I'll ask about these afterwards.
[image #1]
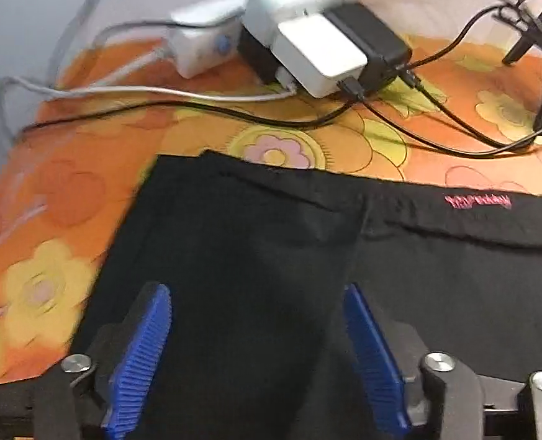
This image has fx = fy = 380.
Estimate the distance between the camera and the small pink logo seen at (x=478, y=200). The small pink logo seen at (x=478, y=200) sits 20.5cm from the camera.
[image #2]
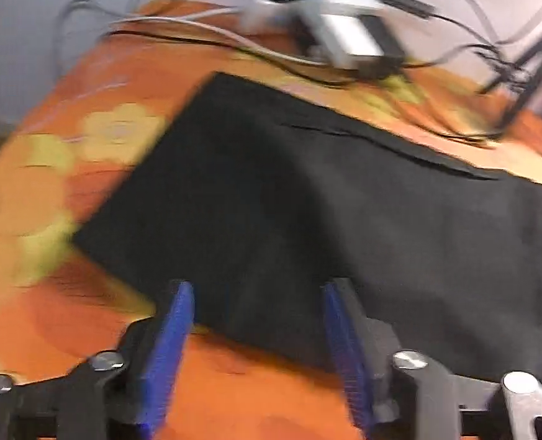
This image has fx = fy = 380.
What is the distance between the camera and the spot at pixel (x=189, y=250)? Measured from the camera, the spot at pixel (x=189, y=250) is 20.6cm away.
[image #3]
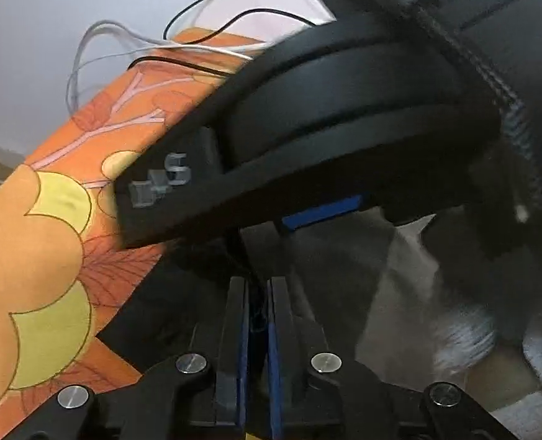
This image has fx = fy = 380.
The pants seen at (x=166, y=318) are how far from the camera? From the lens, the pants seen at (x=166, y=318) are about 15.3cm away.
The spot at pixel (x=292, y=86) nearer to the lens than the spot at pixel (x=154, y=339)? yes
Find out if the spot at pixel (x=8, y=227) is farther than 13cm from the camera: yes
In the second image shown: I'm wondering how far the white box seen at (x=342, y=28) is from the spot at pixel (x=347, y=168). The 3D distance between the spot at pixel (x=347, y=168) and the white box seen at (x=342, y=28) comes to 16.9cm.
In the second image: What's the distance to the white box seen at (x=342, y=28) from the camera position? The distance between the camera and the white box seen at (x=342, y=28) comes out to 34.0cm.
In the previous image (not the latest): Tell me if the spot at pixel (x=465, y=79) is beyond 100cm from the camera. no
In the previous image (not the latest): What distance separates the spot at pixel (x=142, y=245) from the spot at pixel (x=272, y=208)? As the crow flies, the spot at pixel (x=142, y=245) to the spot at pixel (x=272, y=208) is 7.9cm.
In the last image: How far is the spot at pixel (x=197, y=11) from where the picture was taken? The depth of the spot at pixel (x=197, y=11) is 39.2cm.
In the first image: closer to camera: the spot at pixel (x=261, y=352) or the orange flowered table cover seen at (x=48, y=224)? In the depth comparison of the spot at pixel (x=261, y=352) and the orange flowered table cover seen at (x=48, y=224), the closer one is the spot at pixel (x=261, y=352).
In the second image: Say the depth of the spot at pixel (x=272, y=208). Along the camera's viewing axis, the spot at pixel (x=272, y=208) is 22.9cm out.
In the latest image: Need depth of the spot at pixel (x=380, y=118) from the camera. The spot at pixel (x=380, y=118) appears at a camera distance of 5.4cm.
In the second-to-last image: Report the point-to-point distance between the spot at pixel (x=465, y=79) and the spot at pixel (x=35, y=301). Measured point to point, the spot at pixel (x=465, y=79) and the spot at pixel (x=35, y=301) are 53.5cm apart.
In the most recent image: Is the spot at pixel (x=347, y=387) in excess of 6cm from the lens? yes
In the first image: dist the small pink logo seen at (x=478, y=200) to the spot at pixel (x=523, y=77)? The distance of the small pink logo seen at (x=478, y=200) from the spot at pixel (x=523, y=77) is about 19.4cm.
